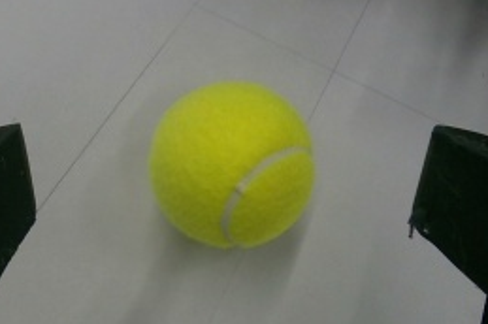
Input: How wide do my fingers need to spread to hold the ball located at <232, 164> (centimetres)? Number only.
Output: 6.1
